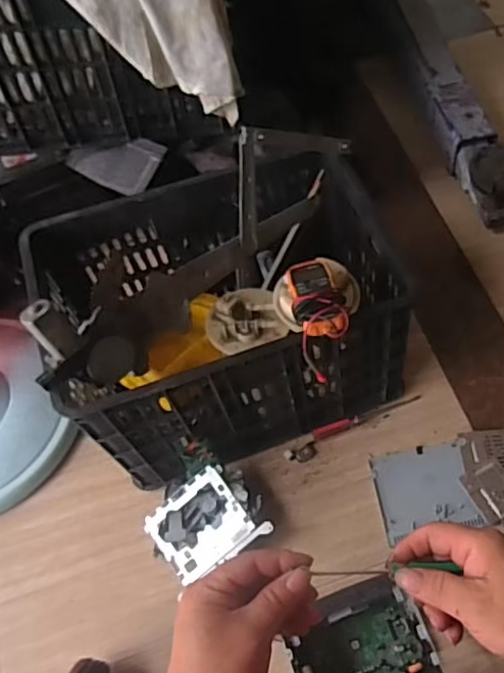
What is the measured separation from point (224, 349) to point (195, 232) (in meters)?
0.29

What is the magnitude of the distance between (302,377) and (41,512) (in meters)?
0.49

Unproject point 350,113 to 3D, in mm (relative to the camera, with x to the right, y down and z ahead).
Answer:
(262, -538, 1540)

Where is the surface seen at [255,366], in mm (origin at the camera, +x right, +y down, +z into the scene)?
(12, 45, 813)

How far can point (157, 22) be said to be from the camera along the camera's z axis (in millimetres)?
955

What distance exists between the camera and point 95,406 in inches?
30.96

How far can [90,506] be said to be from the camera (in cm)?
102.2

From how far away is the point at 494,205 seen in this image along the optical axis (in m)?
1.18

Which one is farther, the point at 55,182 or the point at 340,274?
the point at 55,182

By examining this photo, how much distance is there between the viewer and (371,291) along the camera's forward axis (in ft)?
3.29

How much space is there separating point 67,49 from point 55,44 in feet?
0.05

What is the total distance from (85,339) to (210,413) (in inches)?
7.77

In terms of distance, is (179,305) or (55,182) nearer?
(179,305)

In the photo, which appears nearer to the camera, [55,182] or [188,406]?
[188,406]

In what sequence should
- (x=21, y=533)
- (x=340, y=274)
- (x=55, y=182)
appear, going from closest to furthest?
(x=340, y=274) < (x=21, y=533) < (x=55, y=182)

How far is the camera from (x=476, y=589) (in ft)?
1.12

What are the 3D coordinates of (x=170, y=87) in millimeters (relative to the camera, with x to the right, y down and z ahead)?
(-111, -381, 1044)

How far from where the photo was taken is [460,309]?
1.08m

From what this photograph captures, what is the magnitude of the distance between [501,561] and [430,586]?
5.2 cm

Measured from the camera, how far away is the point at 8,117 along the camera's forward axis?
110.4cm

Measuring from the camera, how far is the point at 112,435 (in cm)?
84.8

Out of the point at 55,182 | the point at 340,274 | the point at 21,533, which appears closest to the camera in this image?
the point at 340,274

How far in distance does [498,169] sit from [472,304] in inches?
9.80
